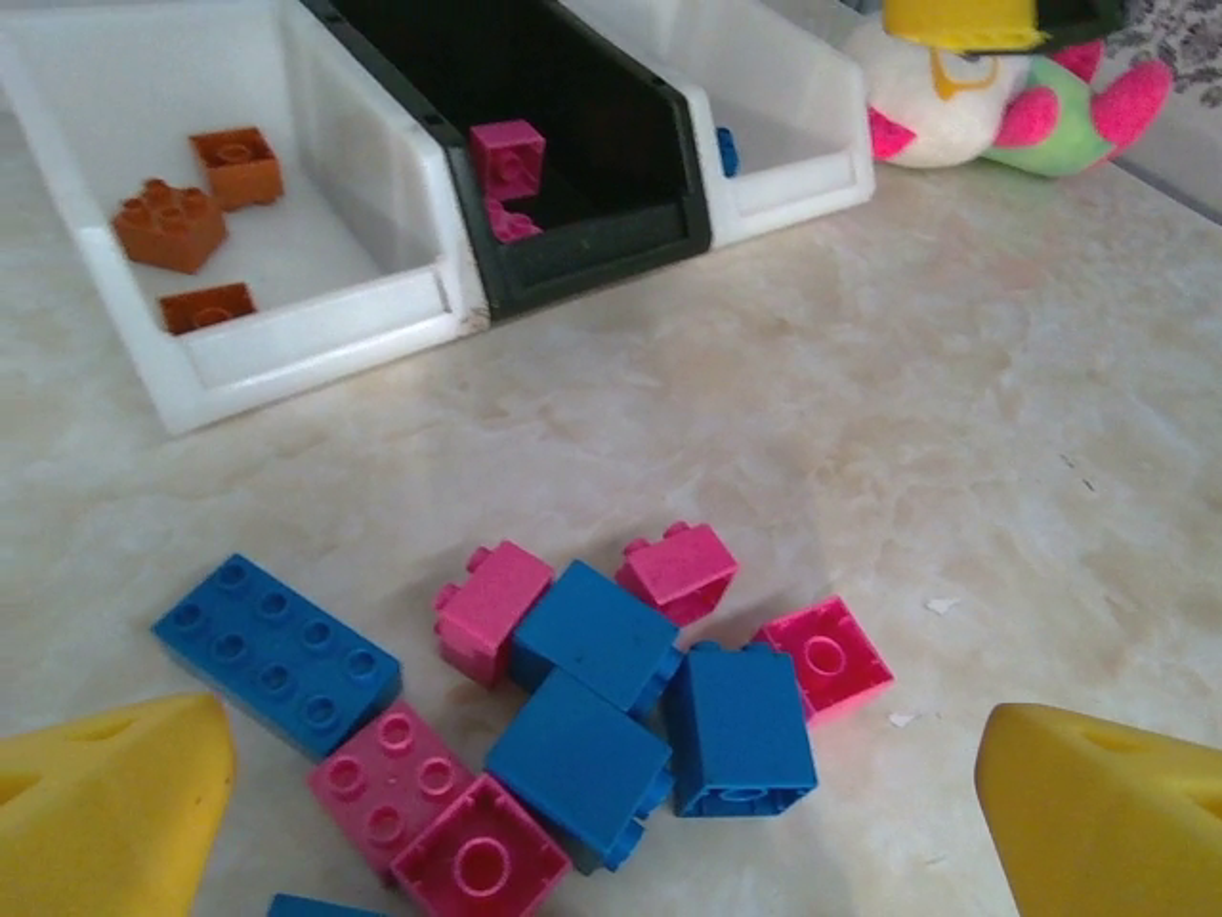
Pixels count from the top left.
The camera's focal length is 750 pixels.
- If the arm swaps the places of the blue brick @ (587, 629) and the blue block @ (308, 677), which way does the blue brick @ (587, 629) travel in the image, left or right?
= left
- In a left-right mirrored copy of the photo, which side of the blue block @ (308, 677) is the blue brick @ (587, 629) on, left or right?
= left
